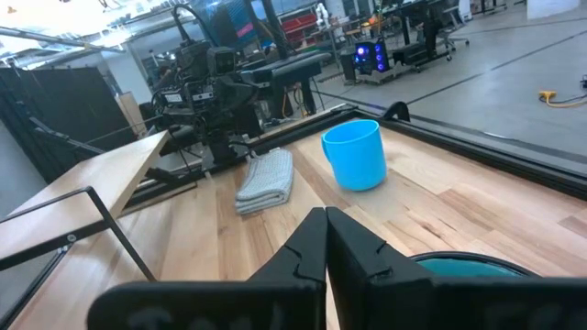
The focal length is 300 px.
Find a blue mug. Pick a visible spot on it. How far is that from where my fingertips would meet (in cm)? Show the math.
Where the fingertips would meet: at (323, 217), depth: about 10.9 cm
Blue mug: at (351, 141), depth: about 41.9 cm
Ahead = object depth - fingertip depth = 41.9 - 10.9 = 31.0 cm
Right of the fingertips: about 7.0 cm
Down from the fingertips: about -5.4 cm
Total distance = sqrt(ahead^2 + right^2 + down^2) = sqrt(31.0^2 + 7.0^2 + (-5.4)^2) = 32.2 cm
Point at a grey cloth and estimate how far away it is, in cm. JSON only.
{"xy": [266, 189], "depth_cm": 50.9}
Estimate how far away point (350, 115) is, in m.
0.811
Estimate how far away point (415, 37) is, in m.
4.761
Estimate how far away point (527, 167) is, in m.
0.374
